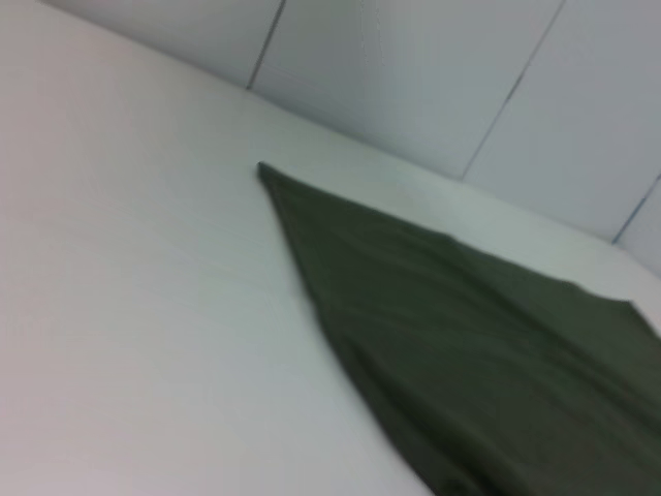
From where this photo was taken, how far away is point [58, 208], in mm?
381 mm.
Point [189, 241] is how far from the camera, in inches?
16.7 in.
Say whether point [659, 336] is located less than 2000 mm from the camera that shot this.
Yes.
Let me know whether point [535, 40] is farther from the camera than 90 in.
No.
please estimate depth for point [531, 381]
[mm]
474 mm.
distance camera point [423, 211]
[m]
0.790 m.
